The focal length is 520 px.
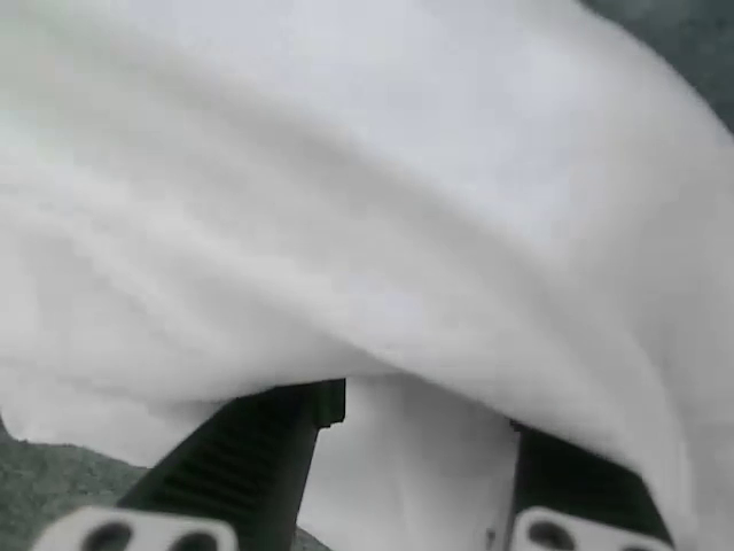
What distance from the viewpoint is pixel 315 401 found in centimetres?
14.1

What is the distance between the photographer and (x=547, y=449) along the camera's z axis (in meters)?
0.115

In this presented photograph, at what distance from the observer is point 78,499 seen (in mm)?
155

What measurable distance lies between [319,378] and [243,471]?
3.7 cm

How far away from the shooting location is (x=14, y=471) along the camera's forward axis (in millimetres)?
151

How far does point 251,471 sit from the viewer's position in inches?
4.37

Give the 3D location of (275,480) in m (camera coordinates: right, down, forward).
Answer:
(-0.022, 0.044, 0.111)

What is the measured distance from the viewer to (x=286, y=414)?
130 mm

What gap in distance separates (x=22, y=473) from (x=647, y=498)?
0.165m

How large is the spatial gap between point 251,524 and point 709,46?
0.134m

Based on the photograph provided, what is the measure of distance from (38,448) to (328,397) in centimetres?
8.4

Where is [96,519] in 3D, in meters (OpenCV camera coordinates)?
(-0.048, 0.042, 0.089)

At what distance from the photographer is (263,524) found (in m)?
0.101

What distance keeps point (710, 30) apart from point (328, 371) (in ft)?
0.390

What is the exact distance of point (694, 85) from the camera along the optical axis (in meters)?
0.114

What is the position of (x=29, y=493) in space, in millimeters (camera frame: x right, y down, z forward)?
(-104, 65, 154)

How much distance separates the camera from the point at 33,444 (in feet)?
0.484
